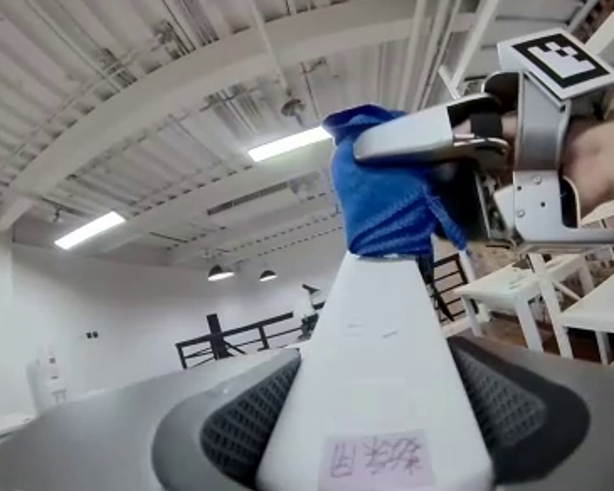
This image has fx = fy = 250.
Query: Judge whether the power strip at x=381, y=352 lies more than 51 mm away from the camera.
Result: yes
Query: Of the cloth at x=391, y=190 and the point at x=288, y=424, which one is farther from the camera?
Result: the cloth at x=391, y=190
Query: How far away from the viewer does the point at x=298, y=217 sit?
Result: 431.5 cm
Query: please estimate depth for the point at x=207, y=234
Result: 466.6 cm
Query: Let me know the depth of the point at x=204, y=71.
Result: 151.5 cm
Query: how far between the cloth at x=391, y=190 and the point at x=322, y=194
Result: 410.5 cm
